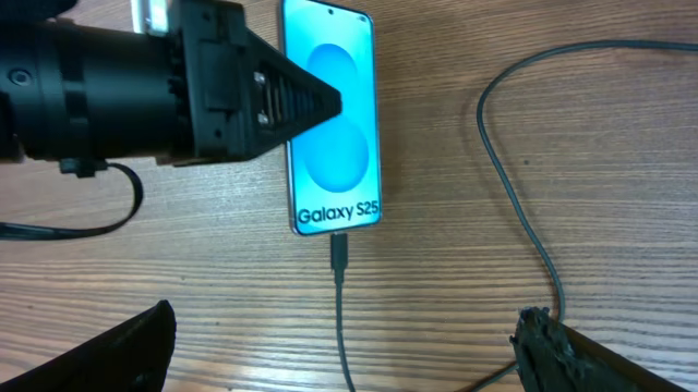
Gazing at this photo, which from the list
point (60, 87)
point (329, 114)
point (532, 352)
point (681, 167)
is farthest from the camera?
point (681, 167)

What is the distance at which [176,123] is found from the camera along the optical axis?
0.501 feet

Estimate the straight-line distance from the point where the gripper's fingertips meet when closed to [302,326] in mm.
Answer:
224

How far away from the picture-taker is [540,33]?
9.91 inches

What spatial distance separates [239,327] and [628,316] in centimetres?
30.3

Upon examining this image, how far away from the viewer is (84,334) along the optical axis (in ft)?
1.19

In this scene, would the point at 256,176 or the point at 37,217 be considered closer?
the point at 256,176

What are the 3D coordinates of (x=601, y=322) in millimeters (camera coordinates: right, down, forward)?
(180, 90, 246)

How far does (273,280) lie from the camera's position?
0.31 m

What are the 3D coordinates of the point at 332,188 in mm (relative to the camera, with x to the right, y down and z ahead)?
(-9, -4, 230)

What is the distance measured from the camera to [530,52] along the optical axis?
0.25m

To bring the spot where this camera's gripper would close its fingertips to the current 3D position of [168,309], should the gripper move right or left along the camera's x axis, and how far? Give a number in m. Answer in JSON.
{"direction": "left", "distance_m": 0.046}

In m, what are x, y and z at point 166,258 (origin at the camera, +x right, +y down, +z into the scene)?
(-0.170, 0.061, 0.335)

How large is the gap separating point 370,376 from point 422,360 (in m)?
0.04

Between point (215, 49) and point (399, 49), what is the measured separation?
17.4 centimetres

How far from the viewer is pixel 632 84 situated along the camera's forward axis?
238 millimetres

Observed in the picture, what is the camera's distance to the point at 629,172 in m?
0.24

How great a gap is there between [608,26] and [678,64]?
0.165 feet

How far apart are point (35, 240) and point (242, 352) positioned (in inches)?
10.39

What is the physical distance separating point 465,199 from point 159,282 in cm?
28.9

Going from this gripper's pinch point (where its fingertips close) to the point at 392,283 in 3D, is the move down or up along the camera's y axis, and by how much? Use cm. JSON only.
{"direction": "down", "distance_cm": 3.6}

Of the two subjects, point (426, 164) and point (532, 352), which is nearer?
point (532, 352)

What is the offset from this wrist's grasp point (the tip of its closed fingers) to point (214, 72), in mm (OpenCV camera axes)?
(-53, -85, 48)

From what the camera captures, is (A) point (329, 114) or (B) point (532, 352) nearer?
(B) point (532, 352)

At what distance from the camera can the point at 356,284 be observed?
29.0 cm

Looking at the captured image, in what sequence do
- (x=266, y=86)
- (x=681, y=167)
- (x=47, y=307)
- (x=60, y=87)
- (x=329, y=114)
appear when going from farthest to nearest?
(x=47, y=307), (x=681, y=167), (x=329, y=114), (x=266, y=86), (x=60, y=87)

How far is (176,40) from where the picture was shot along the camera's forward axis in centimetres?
14.2
